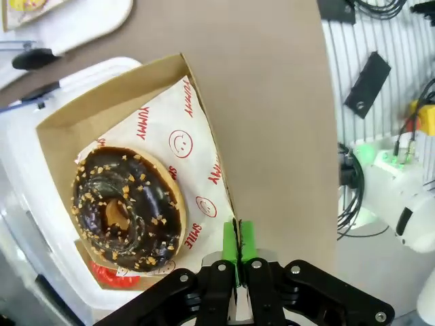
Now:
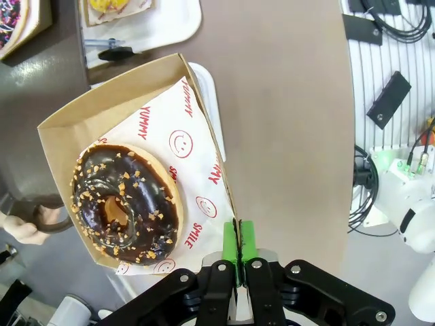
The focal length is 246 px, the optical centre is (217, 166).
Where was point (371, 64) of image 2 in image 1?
[344, 45]
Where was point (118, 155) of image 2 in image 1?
moved
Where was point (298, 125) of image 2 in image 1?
[266, 124]
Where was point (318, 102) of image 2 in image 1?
[290, 93]
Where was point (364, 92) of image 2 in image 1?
[340, 78]
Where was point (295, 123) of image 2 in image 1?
[263, 122]
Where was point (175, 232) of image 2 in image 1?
moved
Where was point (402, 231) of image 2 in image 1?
[400, 233]
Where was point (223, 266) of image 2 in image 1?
on the gripper
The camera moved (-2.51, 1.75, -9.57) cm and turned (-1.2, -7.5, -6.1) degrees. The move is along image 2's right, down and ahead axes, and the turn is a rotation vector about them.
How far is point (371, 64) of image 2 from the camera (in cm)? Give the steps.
Same point in image 1: (344, 45)
Lens distortion: too large to triangulate
Estimated depth ≈ 47.7 cm
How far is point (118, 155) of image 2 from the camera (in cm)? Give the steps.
Same point in image 1: it moved, so can't triangulate
Estimated depth ≈ 14.2 cm
